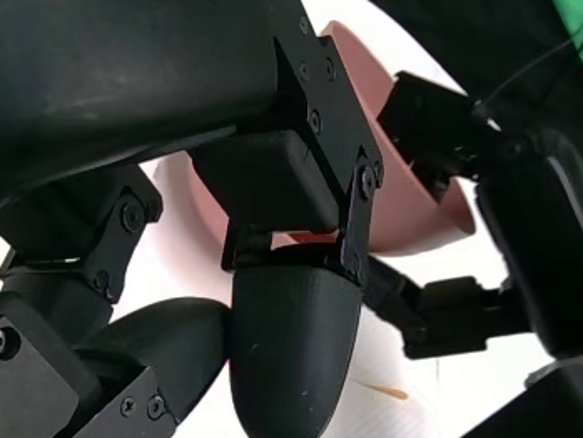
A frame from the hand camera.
The distance from the camera to the spot at pixel (167, 183) comes out to 34 centimetres.
The range from the camera to the spot at pixel (473, 34) is 93 centimetres.
The picture puts the spot at pixel (543, 392) at a depth of 16 centimetres.
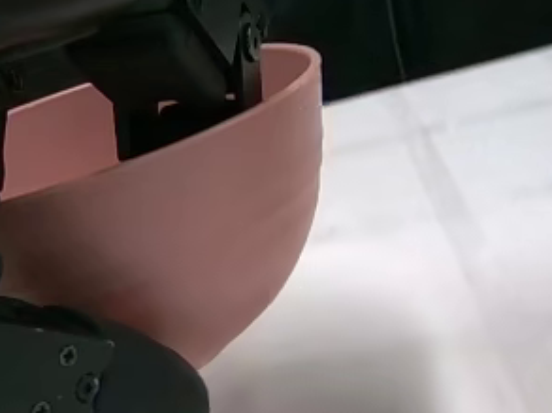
The distance from the camera to the spot at pixel (25, 410) comes out to 10 centimetres.
The range from the camera to the spot at pixel (53, 347) is 10 centimetres.
The picture puts the spot at pixel (308, 255) at a depth of 31 centimetres.
